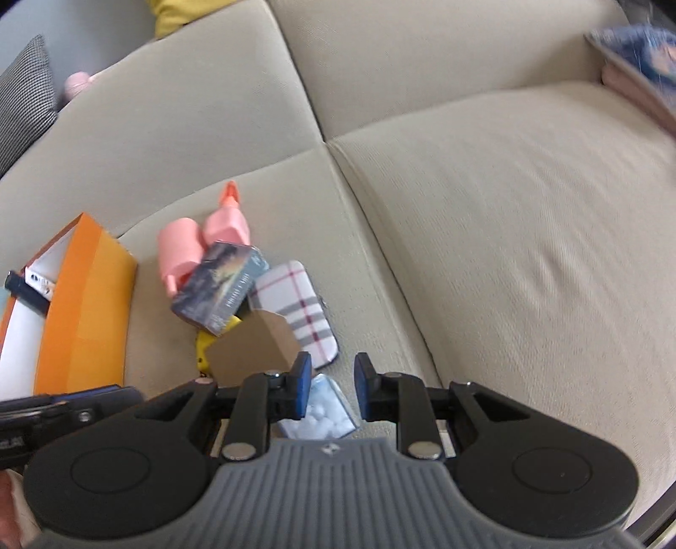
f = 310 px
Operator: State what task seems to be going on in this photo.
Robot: A gripper seems to be reaching toward a pile of small items on a couch, perhaps to pick one up or tidy them.
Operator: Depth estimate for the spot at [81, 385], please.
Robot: 219 millimeters
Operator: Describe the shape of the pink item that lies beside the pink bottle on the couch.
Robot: Roughly cylindrical, like a cup
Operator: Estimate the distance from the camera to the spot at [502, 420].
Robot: 67 millimeters
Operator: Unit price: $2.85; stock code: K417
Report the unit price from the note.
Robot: The unit price is $2.85.
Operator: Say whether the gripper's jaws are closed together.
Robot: No, they're apart
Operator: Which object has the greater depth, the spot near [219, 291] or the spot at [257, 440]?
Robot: the spot near [219, 291]
